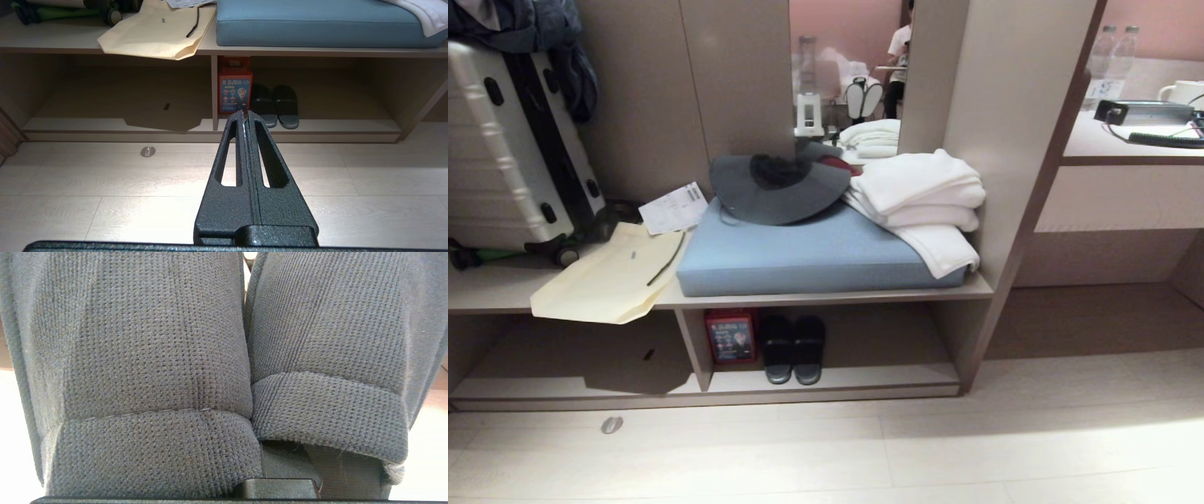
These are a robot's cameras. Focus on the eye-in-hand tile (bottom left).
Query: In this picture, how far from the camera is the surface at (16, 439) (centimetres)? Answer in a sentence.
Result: The range from the camera to the surface at (16, 439) is 75.5cm.
